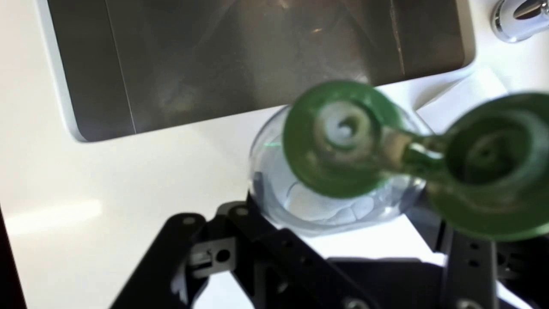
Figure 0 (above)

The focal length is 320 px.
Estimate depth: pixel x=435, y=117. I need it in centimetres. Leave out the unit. 30.4
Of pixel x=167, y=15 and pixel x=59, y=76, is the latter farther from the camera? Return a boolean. false
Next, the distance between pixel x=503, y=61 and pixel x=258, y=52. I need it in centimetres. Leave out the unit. 30.6
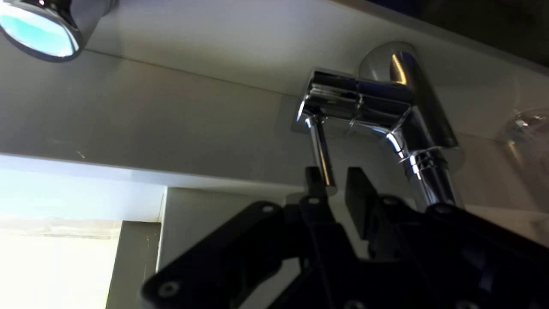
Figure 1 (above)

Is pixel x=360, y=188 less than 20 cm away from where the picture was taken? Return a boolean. true
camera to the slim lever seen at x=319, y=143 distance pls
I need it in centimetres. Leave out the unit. 19.8
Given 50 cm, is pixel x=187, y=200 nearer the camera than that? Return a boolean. true
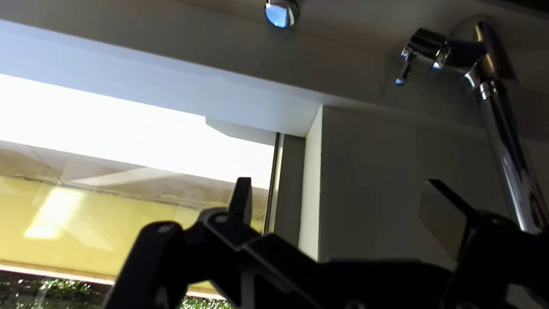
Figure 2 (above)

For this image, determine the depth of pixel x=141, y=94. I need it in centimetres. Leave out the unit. 42.4
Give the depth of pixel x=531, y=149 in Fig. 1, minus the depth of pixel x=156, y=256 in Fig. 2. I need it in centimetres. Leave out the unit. 27.0
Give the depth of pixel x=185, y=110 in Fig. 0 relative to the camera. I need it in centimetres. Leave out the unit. 47.5
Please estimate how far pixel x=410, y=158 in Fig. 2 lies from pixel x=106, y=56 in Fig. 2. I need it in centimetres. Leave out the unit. 38.6
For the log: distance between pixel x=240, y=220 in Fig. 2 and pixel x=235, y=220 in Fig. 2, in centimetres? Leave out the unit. 0.2
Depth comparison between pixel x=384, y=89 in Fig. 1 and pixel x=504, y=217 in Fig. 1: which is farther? pixel x=504, y=217 in Fig. 1
